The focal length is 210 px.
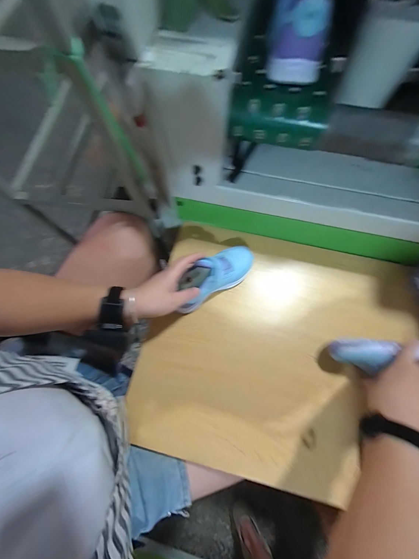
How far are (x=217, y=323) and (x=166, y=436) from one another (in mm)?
223

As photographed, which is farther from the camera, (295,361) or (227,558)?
(227,558)

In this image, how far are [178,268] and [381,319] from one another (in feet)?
1.393

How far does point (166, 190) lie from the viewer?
424 mm

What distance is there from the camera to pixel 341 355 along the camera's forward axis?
379 millimetres

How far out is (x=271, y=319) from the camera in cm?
44.4

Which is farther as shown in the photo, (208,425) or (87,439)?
(208,425)

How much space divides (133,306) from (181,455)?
281 mm

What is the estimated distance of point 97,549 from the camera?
16.0 cm

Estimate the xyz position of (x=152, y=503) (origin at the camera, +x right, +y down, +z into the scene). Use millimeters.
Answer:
(-97, 378, 347)

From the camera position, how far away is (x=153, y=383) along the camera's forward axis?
0.395 m

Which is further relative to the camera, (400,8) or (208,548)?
(208,548)

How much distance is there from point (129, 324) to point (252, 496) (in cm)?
112.6

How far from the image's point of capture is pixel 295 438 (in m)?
0.375

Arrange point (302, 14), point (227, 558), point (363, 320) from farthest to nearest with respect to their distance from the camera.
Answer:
point (227, 558) > point (363, 320) > point (302, 14)

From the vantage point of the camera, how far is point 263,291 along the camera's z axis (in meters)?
0.463

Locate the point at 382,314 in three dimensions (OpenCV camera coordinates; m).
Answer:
(0.359, 0.073, 0.431)

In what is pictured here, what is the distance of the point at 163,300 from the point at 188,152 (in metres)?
0.242

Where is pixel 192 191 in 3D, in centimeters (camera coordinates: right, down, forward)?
(-3.5, -17.8, 42.2)

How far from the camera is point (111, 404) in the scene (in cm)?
33.7

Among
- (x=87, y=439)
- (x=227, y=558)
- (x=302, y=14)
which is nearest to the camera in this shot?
(x=87, y=439)

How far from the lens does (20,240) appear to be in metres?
1.489

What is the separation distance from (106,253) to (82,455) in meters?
0.323
